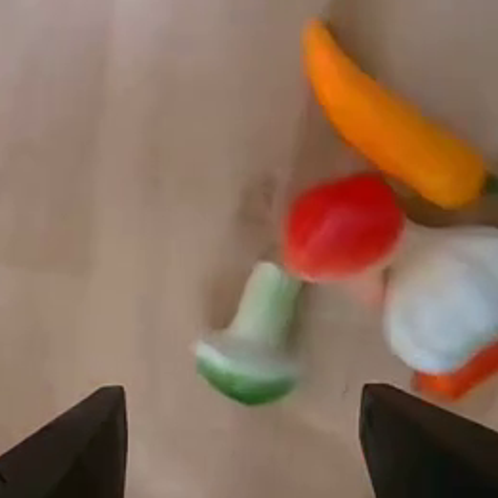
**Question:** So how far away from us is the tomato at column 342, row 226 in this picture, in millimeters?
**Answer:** About 133 millimeters

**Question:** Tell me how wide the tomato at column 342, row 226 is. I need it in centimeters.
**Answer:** About 2.7 centimeters

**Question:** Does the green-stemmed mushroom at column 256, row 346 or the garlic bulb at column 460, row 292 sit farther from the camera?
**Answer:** The green-stemmed mushroom

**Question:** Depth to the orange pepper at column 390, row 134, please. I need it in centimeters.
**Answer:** About 13.3 centimeters

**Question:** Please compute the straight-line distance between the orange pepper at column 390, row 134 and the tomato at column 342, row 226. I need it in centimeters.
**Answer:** About 2.2 centimeters

